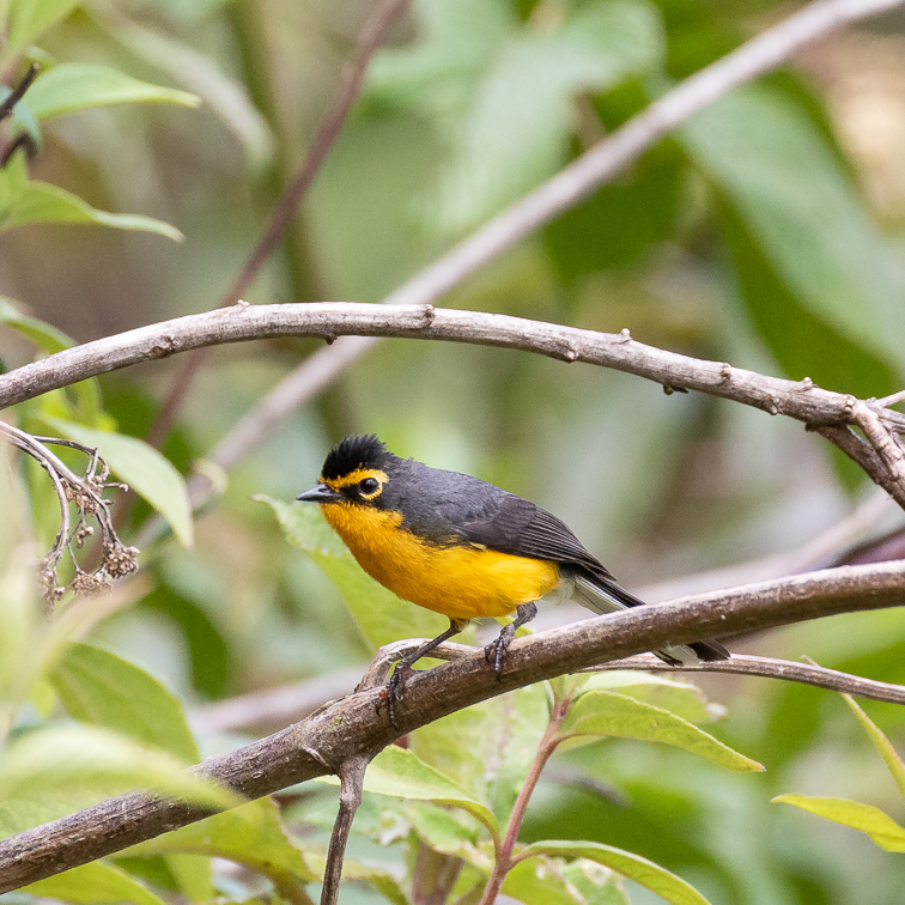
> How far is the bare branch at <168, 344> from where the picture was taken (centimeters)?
Roughly 45.8 centimeters.
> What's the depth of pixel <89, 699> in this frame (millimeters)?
I'd say 602 millimeters.
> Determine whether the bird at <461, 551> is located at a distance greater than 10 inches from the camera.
Yes
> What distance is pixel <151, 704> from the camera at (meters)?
The depth is 0.596 meters.
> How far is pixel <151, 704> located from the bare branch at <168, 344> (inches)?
The distance is about 7.0 inches.
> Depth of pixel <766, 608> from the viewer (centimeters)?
About 41.6 centimeters from the camera.
